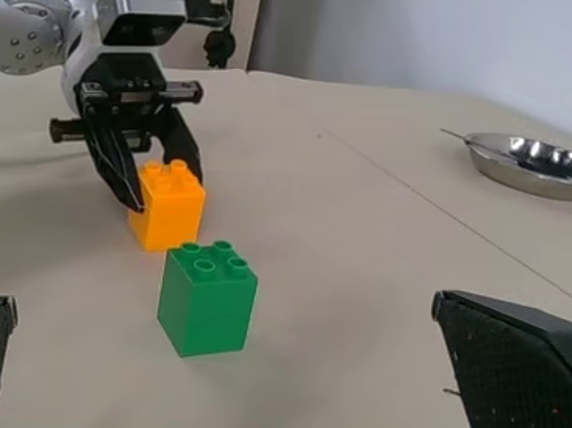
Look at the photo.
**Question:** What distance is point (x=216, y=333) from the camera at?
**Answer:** 26.5 cm.

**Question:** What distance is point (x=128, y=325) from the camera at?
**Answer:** 27.4 cm.

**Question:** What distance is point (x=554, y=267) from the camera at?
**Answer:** 43.9 cm.

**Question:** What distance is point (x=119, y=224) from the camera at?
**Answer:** 36.1 cm.

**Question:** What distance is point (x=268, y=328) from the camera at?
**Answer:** 29.6 cm.

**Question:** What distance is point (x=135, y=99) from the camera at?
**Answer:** 37.0 cm.

